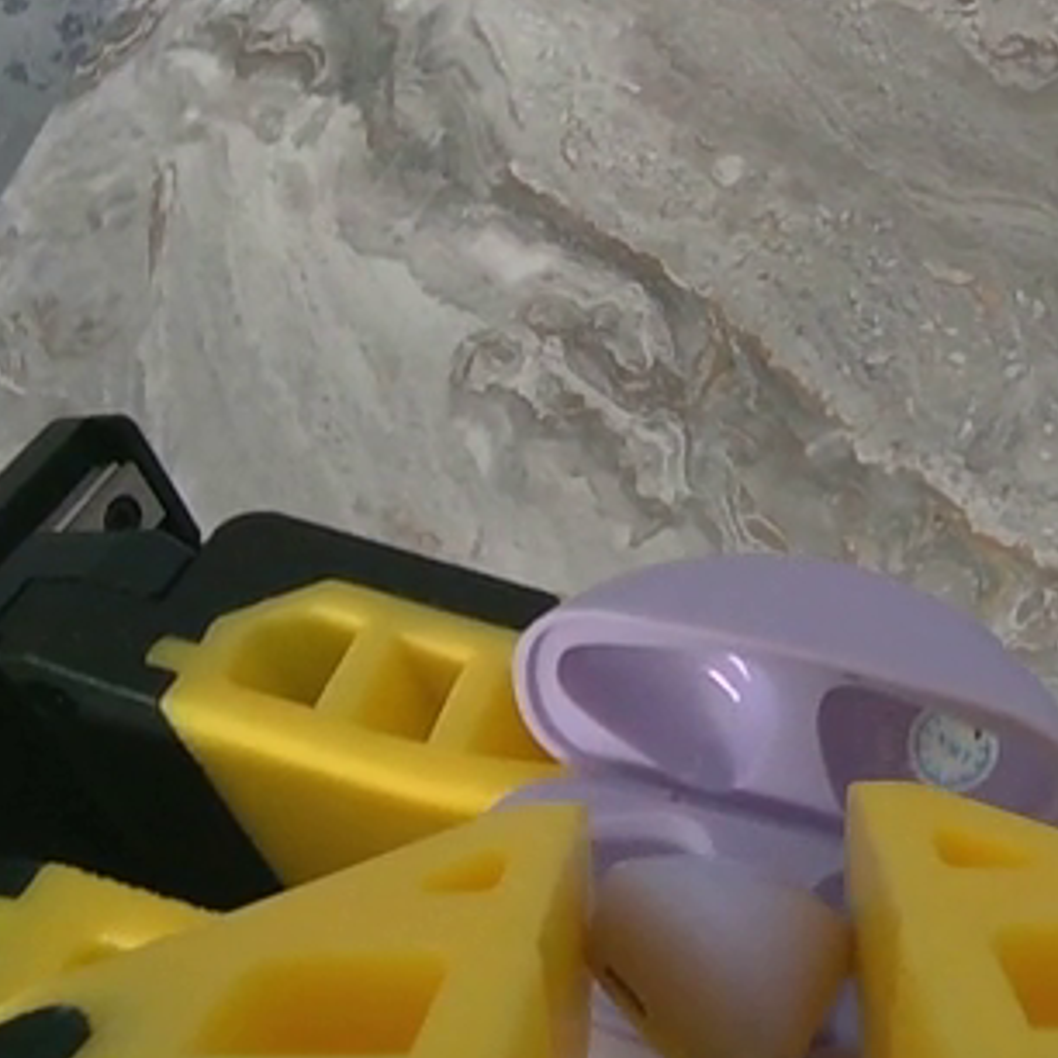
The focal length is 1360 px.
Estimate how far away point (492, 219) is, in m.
0.45
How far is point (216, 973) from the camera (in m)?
0.07
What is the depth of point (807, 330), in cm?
37.8
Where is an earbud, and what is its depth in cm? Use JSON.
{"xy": [724, 962], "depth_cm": 8.9}
